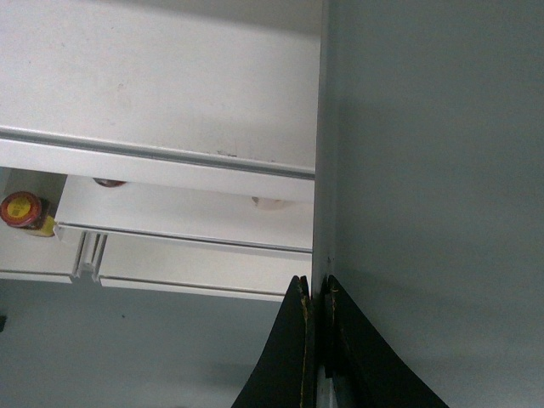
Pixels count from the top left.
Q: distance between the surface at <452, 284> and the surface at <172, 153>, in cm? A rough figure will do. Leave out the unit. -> 21
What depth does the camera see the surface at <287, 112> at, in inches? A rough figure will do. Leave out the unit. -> 11
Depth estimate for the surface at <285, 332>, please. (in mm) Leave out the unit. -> 74
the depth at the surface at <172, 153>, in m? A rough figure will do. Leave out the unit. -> 0.25
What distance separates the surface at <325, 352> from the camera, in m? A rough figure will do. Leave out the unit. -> 0.09
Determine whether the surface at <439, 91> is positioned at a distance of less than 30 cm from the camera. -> yep
